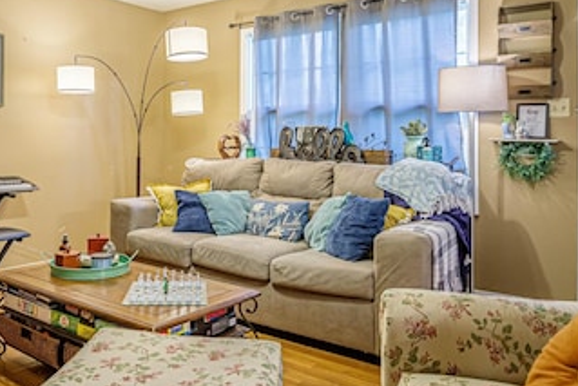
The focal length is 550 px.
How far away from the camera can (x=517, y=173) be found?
367 centimetres

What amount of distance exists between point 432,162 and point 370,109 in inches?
31.0

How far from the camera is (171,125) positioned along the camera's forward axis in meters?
5.30

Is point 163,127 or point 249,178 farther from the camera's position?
point 163,127

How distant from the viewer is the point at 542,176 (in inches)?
142

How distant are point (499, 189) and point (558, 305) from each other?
82.7 inches

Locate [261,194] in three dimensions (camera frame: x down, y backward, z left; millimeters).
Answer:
(4, -3973, 215)

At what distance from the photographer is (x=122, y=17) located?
4.78 m

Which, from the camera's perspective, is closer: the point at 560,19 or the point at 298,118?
the point at 560,19

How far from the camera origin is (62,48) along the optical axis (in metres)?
4.28

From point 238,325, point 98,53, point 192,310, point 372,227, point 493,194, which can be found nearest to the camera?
point 192,310

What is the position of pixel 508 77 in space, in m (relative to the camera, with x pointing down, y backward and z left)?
(-0.75, -3.63, -1.35)

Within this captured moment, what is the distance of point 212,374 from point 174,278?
3.17ft

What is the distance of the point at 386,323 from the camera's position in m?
1.76

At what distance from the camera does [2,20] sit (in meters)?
3.80

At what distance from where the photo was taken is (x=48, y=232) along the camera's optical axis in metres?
4.27

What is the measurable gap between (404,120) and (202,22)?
7.12 feet

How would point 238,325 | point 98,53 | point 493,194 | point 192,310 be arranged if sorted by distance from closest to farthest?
point 192,310, point 238,325, point 493,194, point 98,53

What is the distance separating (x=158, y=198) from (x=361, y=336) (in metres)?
1.80

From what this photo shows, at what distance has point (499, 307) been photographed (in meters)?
1.74

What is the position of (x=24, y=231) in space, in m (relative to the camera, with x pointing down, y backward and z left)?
(0.28, -3.83, 1.96)

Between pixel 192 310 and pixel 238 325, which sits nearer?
pixel 192 310

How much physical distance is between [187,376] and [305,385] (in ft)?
3.78
